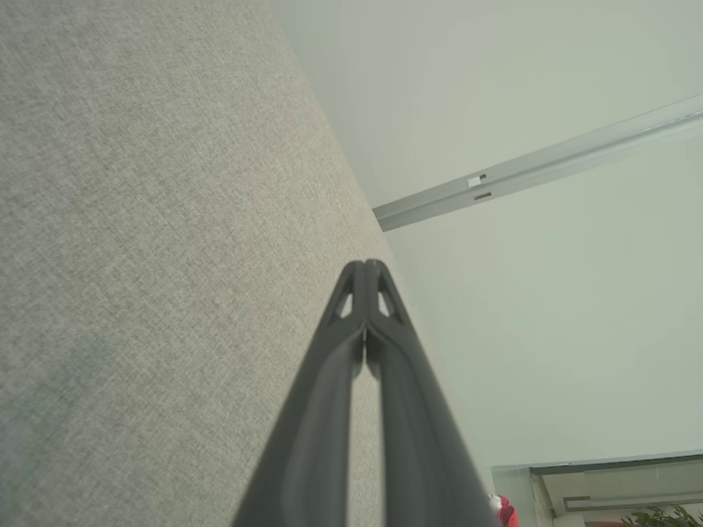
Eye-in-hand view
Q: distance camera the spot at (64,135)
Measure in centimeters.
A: about 13.5 centimeters
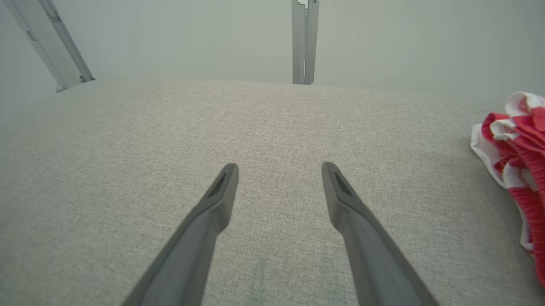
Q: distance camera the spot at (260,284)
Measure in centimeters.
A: about 14.4 centimeters
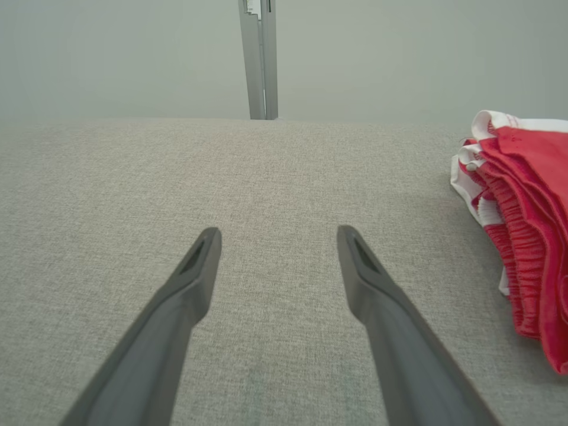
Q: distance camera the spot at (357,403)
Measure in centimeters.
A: about 14.7 centimeters
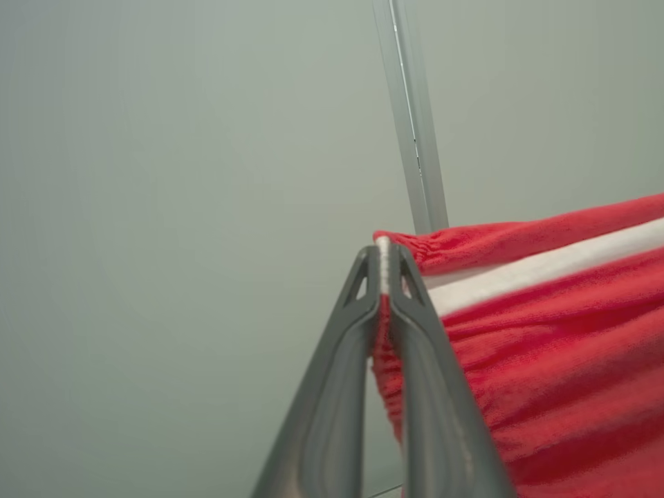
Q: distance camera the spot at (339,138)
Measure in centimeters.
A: about 48.7 centimeters
